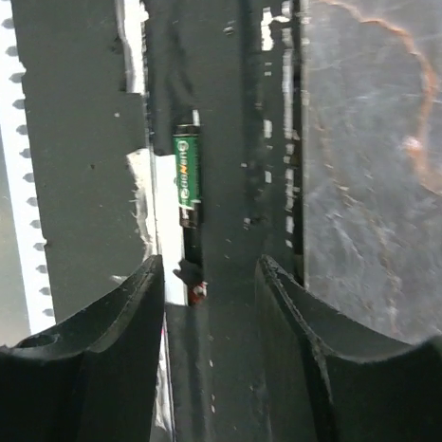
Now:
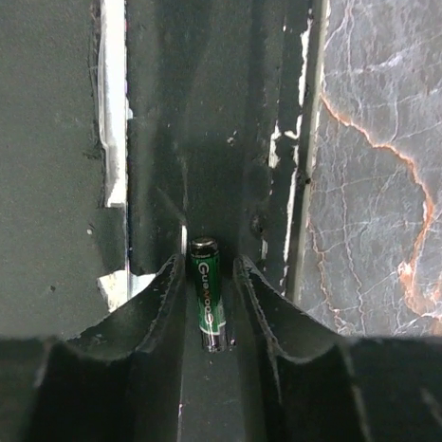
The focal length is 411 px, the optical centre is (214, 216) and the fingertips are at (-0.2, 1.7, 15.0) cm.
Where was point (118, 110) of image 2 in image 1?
[133, 11]
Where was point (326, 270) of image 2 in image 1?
[330, 147]
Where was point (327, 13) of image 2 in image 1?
out of view
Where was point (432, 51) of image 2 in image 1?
out of view
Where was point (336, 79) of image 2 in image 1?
out of view
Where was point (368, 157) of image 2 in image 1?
[358, 33]
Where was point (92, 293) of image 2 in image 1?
[122, 169]
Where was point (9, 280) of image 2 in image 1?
[61, 160]
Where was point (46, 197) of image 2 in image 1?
[83, 87]
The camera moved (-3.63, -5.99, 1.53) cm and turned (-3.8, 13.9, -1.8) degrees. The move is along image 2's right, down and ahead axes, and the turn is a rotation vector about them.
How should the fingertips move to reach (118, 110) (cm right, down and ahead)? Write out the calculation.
In image 1: (133, 11)
Lens distortion: small
With the camera's turn undone = (133, 11) rotated by (3.8, -13.9, 1.8) degrees = (24, -48)
Parallax in y = -48 − 110 = -158 px
Pixels from centre = -48 − 216 = -264 px
Depth = (focal length × move down − pixels from centre × move ahead) ÷ parallax = (411 × (-5.99) − (-264) × 1.53) ÷ (-158) = (-2461.89 − (-403.92)) ÷ (-158) = -2057.97 ÷ (-158) = 13.0 cm
Right of the camera = (x − centre x) × depth ÷ focal length = (118 − 214) × 13.0 ÷ 411 = -3.0 cm
Down from the camera = (y − centre y) × depth ÷ focal length = (110 − 216) × 13.0 ÷ 411 = -3.4 cm
Offset = (right, down, depth) − fingertips = (-3.0, -3.4, 13.0) − (-0.2, 1.7, 15.0) = (-2.8, -5.1, -2.0) cm
Between the fingers? no
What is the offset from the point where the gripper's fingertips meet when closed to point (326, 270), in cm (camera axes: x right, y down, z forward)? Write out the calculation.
In image 1: (330, 147)
Lens distortion: small
With the camera's turn undone = (330, 147) rotated by (3.8, -13.9, 1.8) degrees = (231, 124)
Parallax in y = 124 − 270 = -146 px
Pixels from centre = 124 − 216 = -92 px
Depth = (focal length × move down − pixels from centre × move ahead) ÷ parallax = (411 × (-5.99) − (-92) × 1.53) ÷ (-146) = (-2461.89 − (-140.76)) ÷ (-146) = -2321.13 ÷ (-146) = 15.9 cm
Right of the camera = (x − centre x) × depth ÷ focal length = (326 − 214) × 15.9 ÷ 411 = 4.3 cm
Down from the camera = (y − centre y) × depth ÷ focal length = (270 − 216) × 15.9 ÷ 411 = 2.1 cm
Offset = (right, down, depth) − fingertips = (4.3, 2.1, 15.9) − (-0.2, 1.7, 15.0) = (4.5, 0.4, 0.9) cm
Between the fingers? maybe
